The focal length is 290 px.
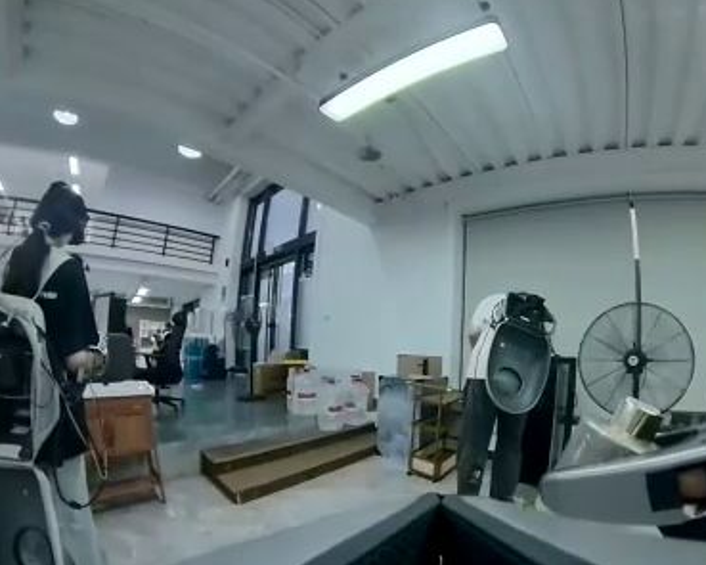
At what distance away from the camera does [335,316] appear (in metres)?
3.984

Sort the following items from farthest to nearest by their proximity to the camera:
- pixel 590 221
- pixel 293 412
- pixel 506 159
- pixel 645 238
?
pixel 293 412 > pixel 506 159 > pixel 590 221 > pixel 645 238

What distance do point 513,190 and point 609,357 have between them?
1766 millimetres

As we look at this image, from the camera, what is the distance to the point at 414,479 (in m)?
1.841

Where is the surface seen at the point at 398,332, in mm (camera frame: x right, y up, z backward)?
(505, -550, -3190)

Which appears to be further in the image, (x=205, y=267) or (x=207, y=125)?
(x=205, y=267)

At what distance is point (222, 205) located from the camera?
7.822 meters

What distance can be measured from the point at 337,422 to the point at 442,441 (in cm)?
117.4

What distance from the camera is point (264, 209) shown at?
671.4cm

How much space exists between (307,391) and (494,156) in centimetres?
300.8

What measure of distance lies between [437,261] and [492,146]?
125.6 centimetres

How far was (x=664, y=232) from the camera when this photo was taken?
63.51 inches

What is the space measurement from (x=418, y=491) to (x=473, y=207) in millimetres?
2724

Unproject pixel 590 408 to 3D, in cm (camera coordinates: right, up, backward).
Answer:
(201.5, -101.3, -175.7)

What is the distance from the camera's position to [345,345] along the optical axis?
12.340 ft

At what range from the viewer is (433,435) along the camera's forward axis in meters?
2.145

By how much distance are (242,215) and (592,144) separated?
7099mm

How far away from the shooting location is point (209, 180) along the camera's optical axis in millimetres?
7237

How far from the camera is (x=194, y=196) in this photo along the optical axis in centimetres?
730.7

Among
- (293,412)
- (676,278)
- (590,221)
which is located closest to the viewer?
(676,278)

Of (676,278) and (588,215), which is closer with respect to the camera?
(676,278)

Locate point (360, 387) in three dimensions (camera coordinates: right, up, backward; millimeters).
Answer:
(54, -1138, -3032)

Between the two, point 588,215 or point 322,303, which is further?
point 322,303
